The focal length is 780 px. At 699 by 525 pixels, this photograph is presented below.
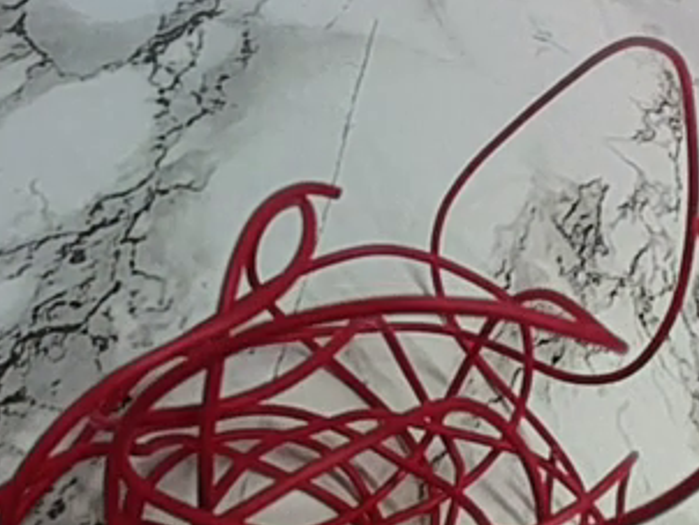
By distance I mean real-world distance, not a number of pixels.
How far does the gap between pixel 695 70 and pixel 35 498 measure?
13.55 inches

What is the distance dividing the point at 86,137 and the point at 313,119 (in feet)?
0.19

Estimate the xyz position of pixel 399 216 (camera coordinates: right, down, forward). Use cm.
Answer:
(1.1, -1.1, 17.8)

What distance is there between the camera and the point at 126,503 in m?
0.11

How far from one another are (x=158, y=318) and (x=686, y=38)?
33.6 centimetres

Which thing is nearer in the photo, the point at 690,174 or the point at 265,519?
the point at 265,519

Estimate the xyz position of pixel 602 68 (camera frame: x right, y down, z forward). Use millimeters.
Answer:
(98, -73, 284)

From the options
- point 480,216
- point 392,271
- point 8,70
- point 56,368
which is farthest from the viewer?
point 480,216

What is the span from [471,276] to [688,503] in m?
0.08

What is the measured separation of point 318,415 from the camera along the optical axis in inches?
5.15

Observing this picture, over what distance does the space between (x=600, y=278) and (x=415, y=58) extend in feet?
0.26

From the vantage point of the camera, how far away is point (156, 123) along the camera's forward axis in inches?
6.10

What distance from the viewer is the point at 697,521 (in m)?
0.18

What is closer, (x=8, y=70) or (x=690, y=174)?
(x=8, y=70)

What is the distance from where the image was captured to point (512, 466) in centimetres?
15.4

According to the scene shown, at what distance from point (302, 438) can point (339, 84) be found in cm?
10.1

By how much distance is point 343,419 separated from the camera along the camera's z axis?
5.14 inches

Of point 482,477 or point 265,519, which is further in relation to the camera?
point 482,477

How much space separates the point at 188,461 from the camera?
118 mm

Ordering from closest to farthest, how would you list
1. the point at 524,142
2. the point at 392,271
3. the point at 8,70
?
the point at 8,70 → the point at 392,271 → the point at 524,142

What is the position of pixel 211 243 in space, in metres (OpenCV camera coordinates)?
(-0.026, -0.003, 0.146)

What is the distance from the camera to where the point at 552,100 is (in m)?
0.25

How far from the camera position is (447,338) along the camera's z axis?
0.532 ft
